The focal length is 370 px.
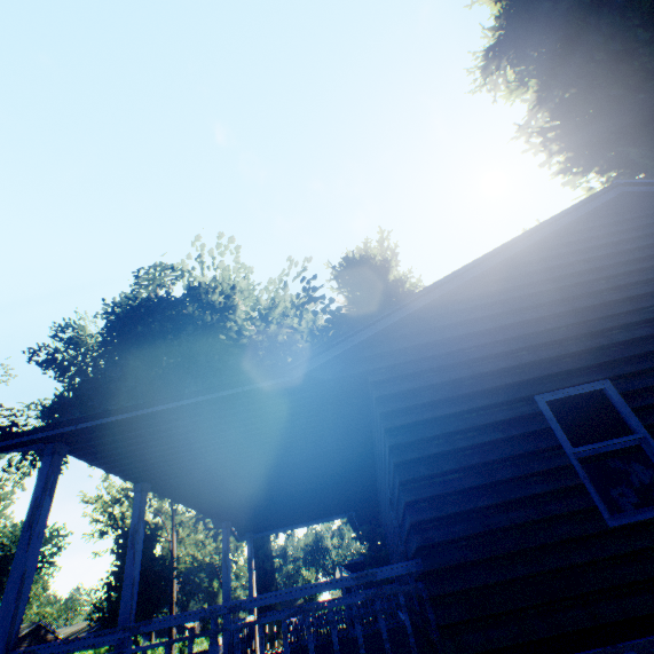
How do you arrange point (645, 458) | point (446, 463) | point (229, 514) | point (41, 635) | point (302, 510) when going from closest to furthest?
point (446, 463)
point (229, 514)
point (302, 510)
point (645, 458)
point (41, 635)

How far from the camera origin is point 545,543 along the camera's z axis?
4090mm

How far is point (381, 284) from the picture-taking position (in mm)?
22949

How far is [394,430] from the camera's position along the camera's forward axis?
502 centimetres

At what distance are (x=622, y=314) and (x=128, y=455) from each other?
8.33 metres

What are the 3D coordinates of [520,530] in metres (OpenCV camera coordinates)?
(2.17, 2.29, 4.19)

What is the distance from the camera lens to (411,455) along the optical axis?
4.80 m

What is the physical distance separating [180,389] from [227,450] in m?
17.5

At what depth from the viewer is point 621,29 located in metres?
11.5

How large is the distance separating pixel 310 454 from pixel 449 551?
14.1 ft

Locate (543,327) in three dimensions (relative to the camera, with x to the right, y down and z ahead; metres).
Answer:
(3.30, 0.00, 5.64)

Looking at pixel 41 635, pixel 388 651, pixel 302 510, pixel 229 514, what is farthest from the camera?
pixel 41 635

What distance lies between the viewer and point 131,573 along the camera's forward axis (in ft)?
21.9

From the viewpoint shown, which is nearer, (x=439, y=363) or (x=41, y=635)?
(x=439, y=363)

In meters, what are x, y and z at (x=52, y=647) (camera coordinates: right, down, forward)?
(-3.09, 3.60, 4.15)

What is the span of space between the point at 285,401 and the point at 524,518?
137 inches

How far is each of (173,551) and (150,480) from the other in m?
45.3

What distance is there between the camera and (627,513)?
4186 mm

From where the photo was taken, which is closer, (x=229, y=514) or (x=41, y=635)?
(x=229, y=514)

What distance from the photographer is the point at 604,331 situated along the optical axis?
5472mm

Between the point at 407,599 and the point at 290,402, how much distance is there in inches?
272

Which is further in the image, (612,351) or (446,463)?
(612,351)

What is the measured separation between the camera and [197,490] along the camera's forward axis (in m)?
8.65
